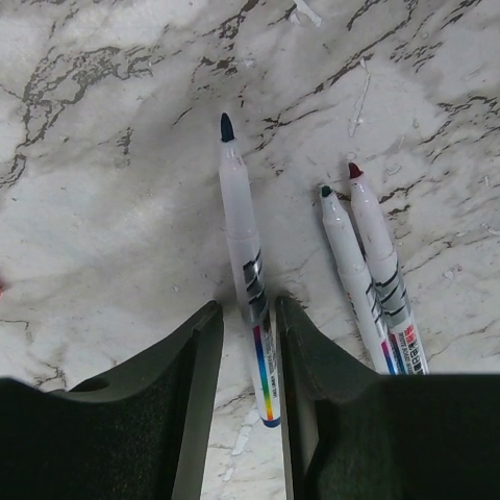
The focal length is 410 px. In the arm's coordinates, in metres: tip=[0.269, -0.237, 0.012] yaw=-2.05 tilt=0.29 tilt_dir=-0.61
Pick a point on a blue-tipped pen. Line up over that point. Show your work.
Blue-tipped pen: at (246, 260)
Going straight down, the gripper lands at: (247, 306)
Offset right in the picture ≈ 0.000 m
Offset up in the picture ≈ 0.025 m
Picture right, in the arm's axes = (cos(yaw), sin(yaw)) = (cos(-2.05), sin(-2.05)) = (-0.461, -0.887)
Picture up, in the arm's axes = (-sin(yaw), cos(yaw)) = (0.887, -0.461)
Move = offset right · picture right + offset up · picture up = 0.000 · (-0.461, -0.887) + 0.025 · (0.887, -0.461) = (0.022, -0.012) m
Target = tip + move = (0.269, -0.237) + (0.022, -0.012) = (0.291, -0.249) m
Length of the move = √(0.022² + (-0.012)²) = 0.025 m
Already lined up (within 0.02 m)? 0.025 ≥ 0.02, so no
